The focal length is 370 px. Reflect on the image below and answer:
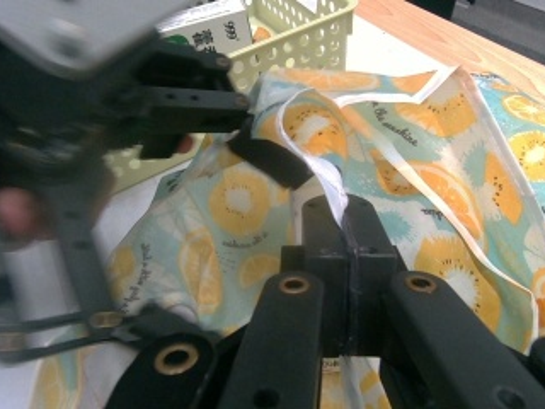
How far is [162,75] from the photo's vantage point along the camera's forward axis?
0.515ft

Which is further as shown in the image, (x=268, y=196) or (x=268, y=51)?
(x=268, y=51)

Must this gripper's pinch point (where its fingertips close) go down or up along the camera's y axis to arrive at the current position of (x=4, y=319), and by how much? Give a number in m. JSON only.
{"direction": "down", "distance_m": 0.024}

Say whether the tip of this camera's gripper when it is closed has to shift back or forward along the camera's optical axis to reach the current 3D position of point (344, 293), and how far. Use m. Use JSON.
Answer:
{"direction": "back", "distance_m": 0.032}

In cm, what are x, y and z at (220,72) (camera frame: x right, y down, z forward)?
(-2.3, -5.9, 16.8)

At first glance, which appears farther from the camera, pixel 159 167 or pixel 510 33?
pixel 510 33

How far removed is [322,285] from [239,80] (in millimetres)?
259

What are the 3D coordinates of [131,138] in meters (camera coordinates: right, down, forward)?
(-0.054, -0.025, 0.148)

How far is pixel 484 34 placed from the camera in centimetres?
145.7

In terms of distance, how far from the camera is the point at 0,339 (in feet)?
0.332

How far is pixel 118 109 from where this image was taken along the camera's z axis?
13.4 cm

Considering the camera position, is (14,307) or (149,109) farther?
(149,109)

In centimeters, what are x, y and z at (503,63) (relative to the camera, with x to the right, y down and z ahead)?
(25.0, -15.2, 38.0)

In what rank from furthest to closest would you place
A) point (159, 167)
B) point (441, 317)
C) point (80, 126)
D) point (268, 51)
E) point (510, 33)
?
point (510, 33) > point (159, 167) > point (268, 51) > point (80, 126) > point (441, 317)

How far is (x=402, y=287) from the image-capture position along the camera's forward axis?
0.069 metres

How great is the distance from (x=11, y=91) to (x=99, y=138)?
27 mm

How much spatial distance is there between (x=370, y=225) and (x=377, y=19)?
464 mm

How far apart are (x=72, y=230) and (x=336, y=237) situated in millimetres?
81

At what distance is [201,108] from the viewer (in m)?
0.150

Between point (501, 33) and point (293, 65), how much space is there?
1562 millimetres

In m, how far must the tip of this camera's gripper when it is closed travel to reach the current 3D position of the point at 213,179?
0.081

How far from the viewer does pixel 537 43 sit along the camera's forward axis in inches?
53.53

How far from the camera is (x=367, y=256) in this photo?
77 mm

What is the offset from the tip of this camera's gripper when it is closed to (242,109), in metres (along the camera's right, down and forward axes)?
(-0.030, -0.047, 0.047)

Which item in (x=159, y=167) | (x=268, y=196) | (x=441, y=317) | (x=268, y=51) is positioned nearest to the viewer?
(x=441, y=317)

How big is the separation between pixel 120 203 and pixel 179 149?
17.2 centimetres

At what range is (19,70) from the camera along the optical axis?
108 millimetres
